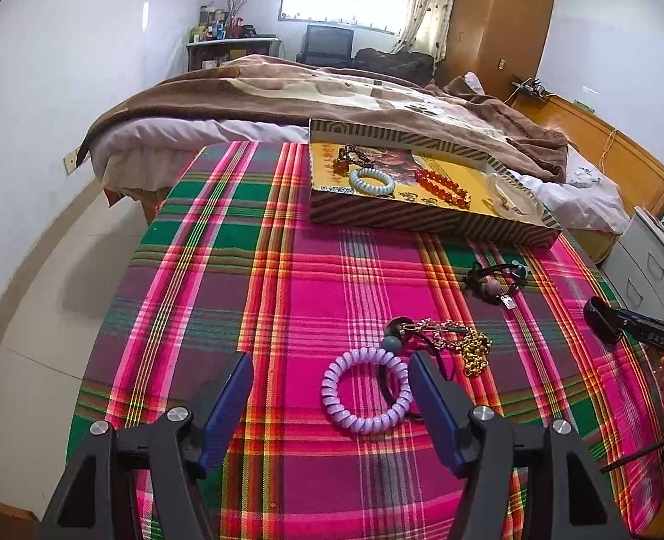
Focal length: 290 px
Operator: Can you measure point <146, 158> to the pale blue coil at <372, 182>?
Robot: 53.0 centimetres
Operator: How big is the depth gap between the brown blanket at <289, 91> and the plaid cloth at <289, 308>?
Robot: 60.9 centimetres
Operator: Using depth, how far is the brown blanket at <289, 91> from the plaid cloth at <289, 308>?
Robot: 86.5 centimetres
